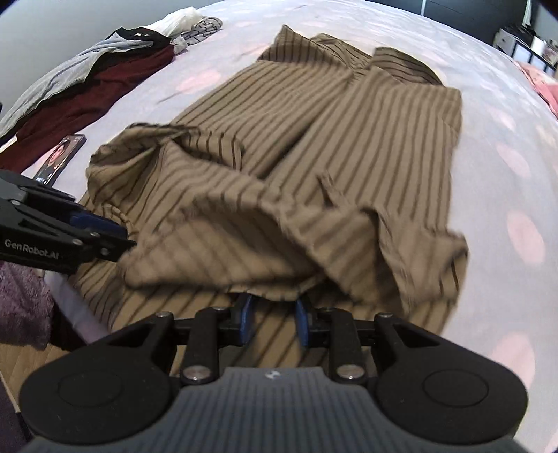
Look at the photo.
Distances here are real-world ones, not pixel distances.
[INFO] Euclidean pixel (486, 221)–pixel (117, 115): 519mm.
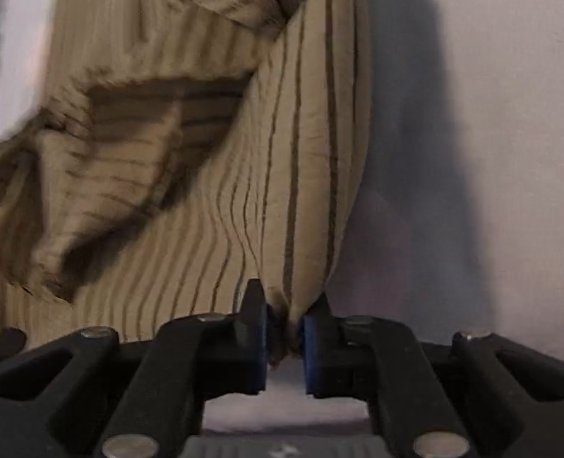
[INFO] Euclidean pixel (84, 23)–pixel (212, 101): 236mm.
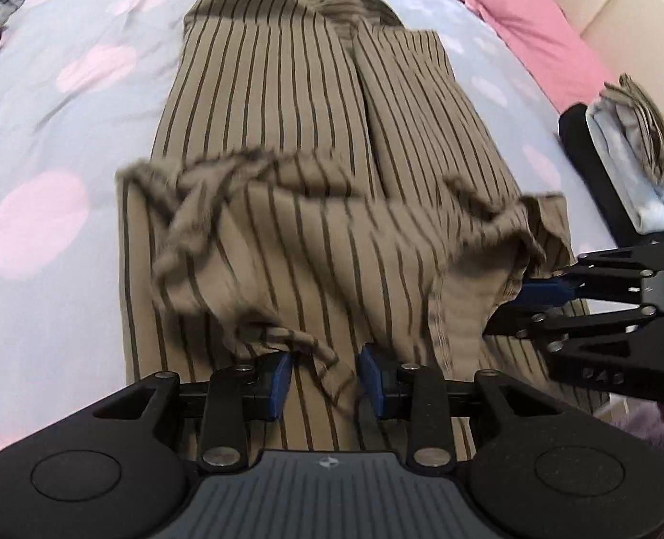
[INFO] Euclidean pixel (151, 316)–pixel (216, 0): 291mm.
